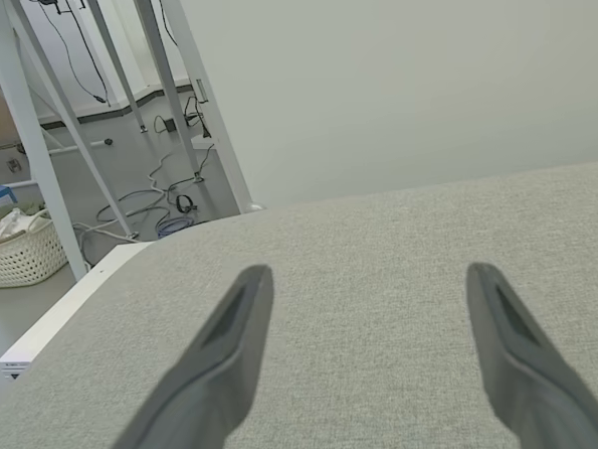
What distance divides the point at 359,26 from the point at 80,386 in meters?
0.531

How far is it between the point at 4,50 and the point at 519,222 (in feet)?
3.528

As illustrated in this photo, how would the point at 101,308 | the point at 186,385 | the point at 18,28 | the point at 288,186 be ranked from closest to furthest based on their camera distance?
the point at 186,385 < the point at 101,308 < the point at 288,186 < the point at 18,28

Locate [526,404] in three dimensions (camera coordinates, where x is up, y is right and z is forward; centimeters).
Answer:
(-2.8, 3.6, 7.3)

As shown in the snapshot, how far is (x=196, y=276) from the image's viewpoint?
445 millimetres

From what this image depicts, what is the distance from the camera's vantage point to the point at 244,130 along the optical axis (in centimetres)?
78.9

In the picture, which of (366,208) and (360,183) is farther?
(360,183)

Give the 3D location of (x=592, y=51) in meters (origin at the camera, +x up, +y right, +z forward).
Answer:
(0.216, 0.365, 0.582)

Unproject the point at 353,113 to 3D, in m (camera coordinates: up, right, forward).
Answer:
(0.163, 0.081, 0.720)

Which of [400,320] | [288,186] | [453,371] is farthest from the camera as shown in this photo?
[288,186]

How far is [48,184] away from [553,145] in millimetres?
1048

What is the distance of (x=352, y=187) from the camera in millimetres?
785

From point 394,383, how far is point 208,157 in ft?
6.220

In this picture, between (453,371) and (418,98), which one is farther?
(418,98)

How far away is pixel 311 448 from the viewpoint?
24.8cm

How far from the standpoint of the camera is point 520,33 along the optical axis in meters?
0.597

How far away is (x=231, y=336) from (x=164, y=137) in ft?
8.463

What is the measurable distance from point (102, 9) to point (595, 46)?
280.6cm

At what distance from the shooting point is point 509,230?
14.14 inches

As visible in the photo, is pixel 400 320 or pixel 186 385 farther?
pixel 400 320

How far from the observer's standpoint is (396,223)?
16.49 inches

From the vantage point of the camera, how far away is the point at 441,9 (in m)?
0.611

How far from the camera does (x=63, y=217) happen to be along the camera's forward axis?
120.2 centimetres
